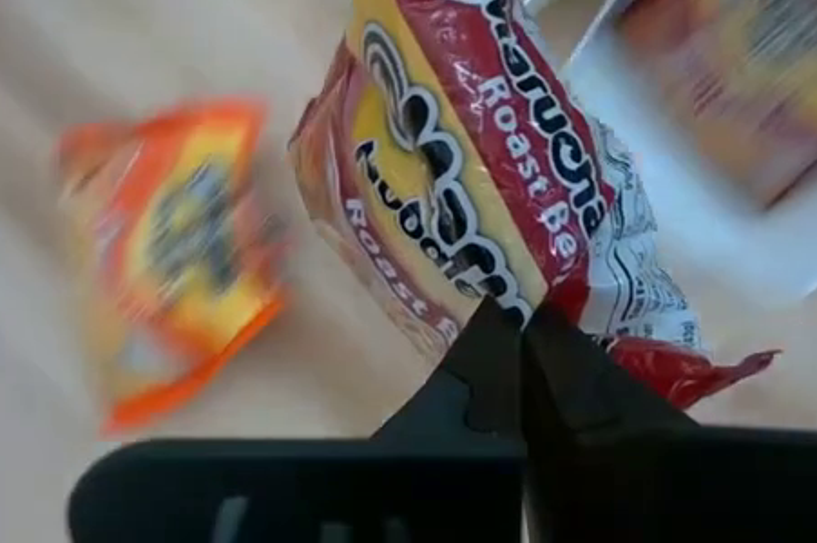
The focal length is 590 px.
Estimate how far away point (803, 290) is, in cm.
31.4
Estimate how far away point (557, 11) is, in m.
0.330
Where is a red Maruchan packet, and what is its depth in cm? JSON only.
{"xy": [473, 198], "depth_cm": 9.8}
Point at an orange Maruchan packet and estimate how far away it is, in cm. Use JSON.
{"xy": [173, 227], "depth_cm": 26.6}
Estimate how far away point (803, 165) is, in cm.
27.5
